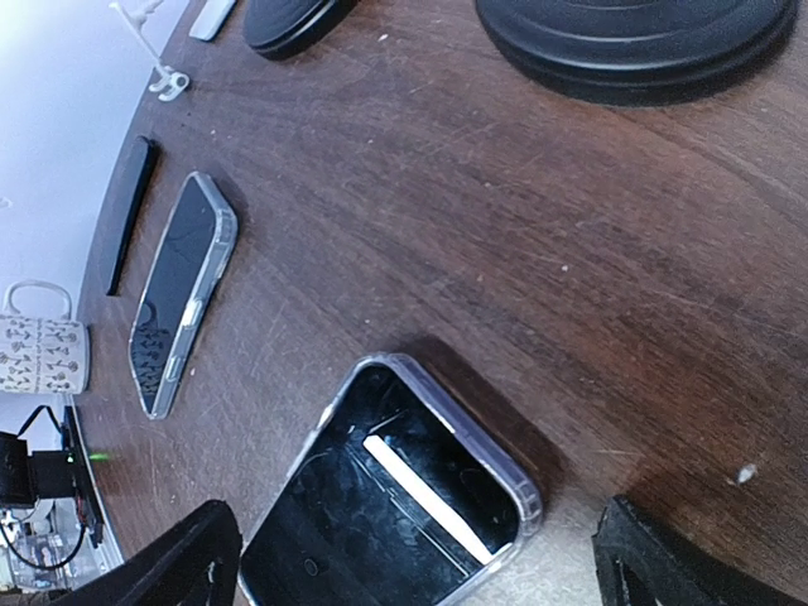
Input: Is the target, the black phone at column 144, row 152, left or right of where the fingers are?
Output: Left
Input: Seen from my wrist camera, is the black phone at column 144, row 152 above or below my line, and how far?
Output: 8.2 cm up
Input: right of the claw: the white folding stand at column 172, row 82? Write 1 for yes and 0 for no.
Output: 0
Input: How far is the white folding stand at column 172, row 82 from the tool's pointing line, up or down, in the wrist camera image?
Output: 13.8 cm up
Input: What is the depth gap between the gripper fingertips and the white folding stand at column 172, row 82, along the approach direction only?
Output: 27.2 cm
